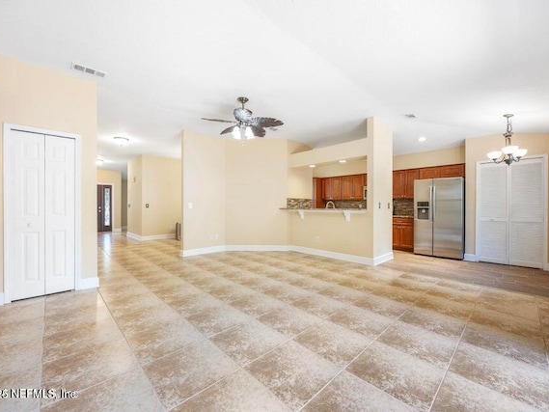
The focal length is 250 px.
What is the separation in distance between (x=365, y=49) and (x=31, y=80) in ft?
13.3

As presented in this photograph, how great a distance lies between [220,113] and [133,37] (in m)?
2.12

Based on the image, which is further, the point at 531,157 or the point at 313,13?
the point at 531,157

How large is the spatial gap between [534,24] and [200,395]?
150 inches

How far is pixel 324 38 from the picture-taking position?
8.10ft

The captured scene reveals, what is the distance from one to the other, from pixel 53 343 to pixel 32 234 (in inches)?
69.7

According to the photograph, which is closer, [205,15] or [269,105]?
[205,15]

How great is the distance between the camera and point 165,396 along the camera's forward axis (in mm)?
1553

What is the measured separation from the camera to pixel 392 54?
2636mm

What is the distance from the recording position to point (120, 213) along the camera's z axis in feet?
37.7

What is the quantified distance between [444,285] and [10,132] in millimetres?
6188

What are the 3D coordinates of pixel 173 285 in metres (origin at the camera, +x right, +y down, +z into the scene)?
(-1.50, 1.18, 3.75)

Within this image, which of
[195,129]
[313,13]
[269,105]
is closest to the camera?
[313,13]

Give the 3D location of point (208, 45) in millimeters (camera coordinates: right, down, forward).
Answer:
(-706, -1736, 2717)

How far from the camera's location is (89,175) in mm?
3609

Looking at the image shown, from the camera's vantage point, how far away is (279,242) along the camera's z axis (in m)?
6.52

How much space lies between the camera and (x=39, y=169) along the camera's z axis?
130 inches

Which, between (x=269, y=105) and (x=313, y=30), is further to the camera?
(x=269, y=105)

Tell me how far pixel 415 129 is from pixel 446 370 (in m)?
4.82

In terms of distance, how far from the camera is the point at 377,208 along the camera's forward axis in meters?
4.92

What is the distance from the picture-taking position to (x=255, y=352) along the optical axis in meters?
2.02

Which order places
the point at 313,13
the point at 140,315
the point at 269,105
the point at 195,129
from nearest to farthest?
1. the point at 313,13
2. the point at 140,315
3. the point at 269,105
4. the point at 195,129

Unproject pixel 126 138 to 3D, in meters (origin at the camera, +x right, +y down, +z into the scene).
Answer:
(-3.70, -1.70, 6.36)
